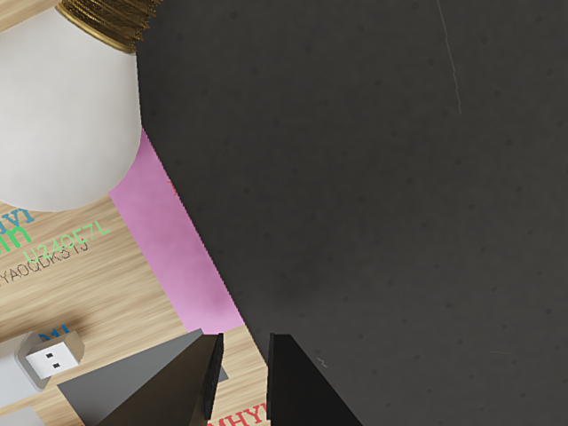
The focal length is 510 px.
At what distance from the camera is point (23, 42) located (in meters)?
0.093

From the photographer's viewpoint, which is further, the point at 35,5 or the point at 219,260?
the point at 219,260

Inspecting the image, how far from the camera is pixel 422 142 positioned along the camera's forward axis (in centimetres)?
13.4

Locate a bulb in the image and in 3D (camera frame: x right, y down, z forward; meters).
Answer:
(70, 103), at (-0.039, -0.020, 0.093)

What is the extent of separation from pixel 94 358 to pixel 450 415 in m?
0.112

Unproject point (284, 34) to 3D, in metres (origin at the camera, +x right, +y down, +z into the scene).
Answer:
(0.000, -0.043, 0.123)

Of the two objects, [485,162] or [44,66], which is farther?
[485,162]

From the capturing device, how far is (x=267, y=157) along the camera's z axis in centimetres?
13.4

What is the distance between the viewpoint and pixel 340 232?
14.2 cm

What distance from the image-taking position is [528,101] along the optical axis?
0.132 m

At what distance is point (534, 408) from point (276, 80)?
0.132m

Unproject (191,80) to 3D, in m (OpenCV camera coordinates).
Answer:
(-0.023, -0.033, 0.126)

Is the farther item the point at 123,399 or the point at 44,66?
the point at 123,399

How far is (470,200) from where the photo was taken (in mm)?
140

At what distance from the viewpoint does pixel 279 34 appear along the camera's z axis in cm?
12.3

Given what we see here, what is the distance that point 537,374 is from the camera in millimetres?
161

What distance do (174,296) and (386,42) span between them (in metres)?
0.088
